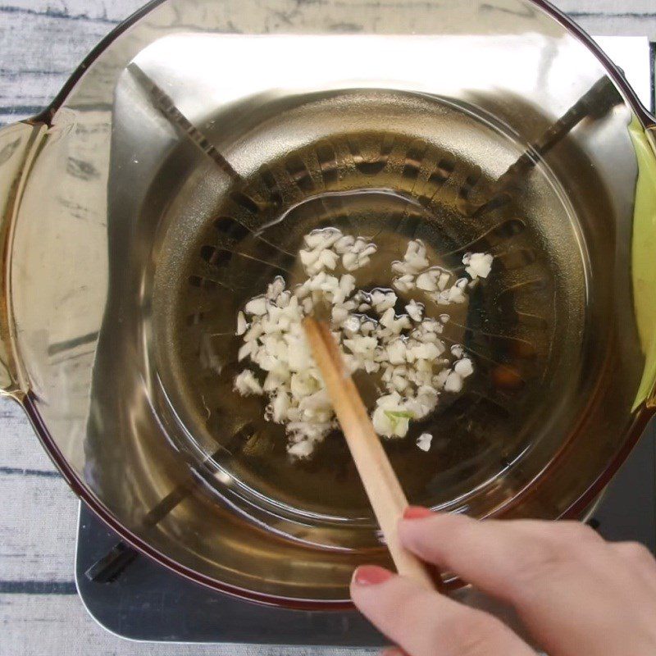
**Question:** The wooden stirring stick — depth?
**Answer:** about 0.42 m

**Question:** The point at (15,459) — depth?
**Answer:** about 0.56 m

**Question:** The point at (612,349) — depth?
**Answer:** about 0.48 m

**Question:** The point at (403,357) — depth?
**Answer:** about 0.52 m

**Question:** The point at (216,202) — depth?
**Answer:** about 0.55 m

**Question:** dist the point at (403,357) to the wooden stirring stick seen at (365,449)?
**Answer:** about 0.11 m

